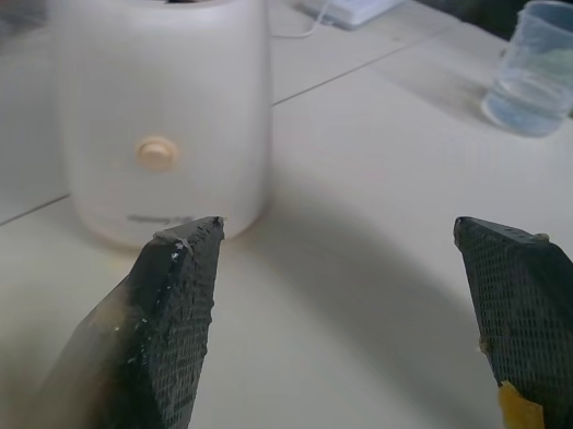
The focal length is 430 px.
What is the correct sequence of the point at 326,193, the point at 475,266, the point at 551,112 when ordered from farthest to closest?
the point at 551,112
the point at 326,193
the point at 475,266

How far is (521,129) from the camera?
1.420ft

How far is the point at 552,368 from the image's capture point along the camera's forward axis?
6.5 centimetres

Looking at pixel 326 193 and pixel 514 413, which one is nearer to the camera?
pixel 514 413

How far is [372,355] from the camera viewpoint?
23.7cm

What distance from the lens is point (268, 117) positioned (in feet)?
0.849

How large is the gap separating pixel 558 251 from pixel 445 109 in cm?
41.8

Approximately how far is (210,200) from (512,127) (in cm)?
34.3

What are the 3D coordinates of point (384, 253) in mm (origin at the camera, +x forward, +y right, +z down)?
(300, 68, 27)

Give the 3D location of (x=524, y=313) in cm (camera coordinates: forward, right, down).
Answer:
(7.1, 4.0, 1.7)

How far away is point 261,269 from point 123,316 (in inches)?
8.42

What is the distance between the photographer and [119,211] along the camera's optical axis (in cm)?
25.7

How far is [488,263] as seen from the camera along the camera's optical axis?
0.280 ft

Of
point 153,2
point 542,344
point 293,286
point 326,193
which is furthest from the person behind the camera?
point 326,193

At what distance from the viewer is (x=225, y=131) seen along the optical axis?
0.231 meters

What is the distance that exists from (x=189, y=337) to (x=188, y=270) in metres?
0.012

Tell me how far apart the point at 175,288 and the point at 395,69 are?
19.26 inches

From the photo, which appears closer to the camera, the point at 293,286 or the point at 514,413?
the point at 514,413

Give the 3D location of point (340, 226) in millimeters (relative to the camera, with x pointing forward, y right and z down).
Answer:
(315, 40, 9)

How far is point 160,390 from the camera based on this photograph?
0.210ft

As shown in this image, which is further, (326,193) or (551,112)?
(551,112)

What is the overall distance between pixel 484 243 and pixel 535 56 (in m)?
0.392

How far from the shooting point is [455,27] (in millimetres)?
624
